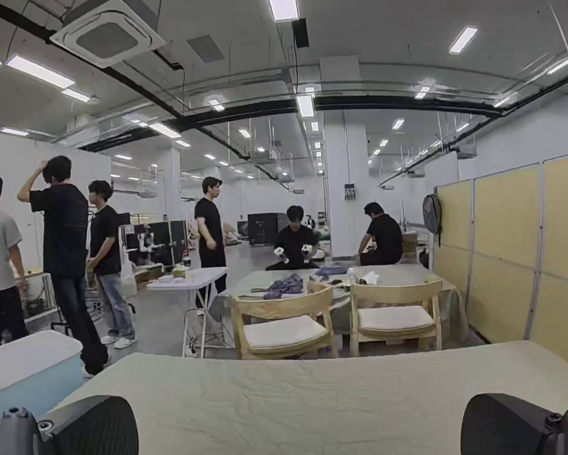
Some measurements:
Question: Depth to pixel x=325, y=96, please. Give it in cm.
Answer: Approx. 668.0 cm.

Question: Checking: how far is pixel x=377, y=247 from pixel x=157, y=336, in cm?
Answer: Approx. 281.4 cm.

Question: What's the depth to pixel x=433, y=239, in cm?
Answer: Approx. 328.3 cm.

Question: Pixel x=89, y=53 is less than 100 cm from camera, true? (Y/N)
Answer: N.

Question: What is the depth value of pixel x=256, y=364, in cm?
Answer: Approx. 113.2 cm.

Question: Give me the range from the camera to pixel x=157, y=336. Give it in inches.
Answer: Approx. 108.7 in.

